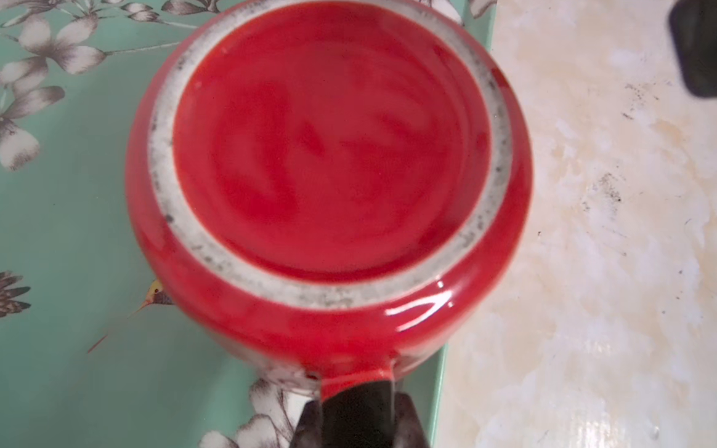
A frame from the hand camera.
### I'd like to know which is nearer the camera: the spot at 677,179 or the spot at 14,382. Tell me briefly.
The spot at 14,382, by the look of it.

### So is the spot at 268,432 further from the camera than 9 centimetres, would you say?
Yes

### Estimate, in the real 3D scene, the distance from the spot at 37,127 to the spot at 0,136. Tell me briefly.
About 1.6 centimetres apart.

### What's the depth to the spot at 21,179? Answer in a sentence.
I'd estimate 18.3 centimetres.

